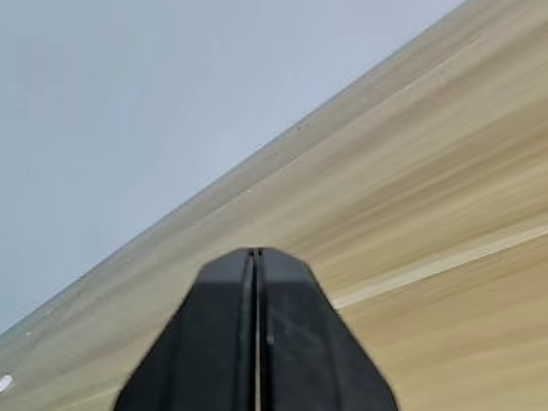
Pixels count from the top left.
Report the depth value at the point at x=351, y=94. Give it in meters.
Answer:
0.567 meters from the camera.
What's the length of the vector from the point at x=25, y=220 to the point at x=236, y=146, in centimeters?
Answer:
About 37.6 centimeters, straight-line.
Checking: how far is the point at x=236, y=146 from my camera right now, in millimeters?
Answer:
It's about 654 millimeters away.
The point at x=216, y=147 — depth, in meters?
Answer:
It's roughly 0.656 meters from the lens.
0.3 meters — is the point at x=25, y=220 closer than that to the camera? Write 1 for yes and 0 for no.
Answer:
0
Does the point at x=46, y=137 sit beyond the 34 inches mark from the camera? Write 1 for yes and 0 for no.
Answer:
0
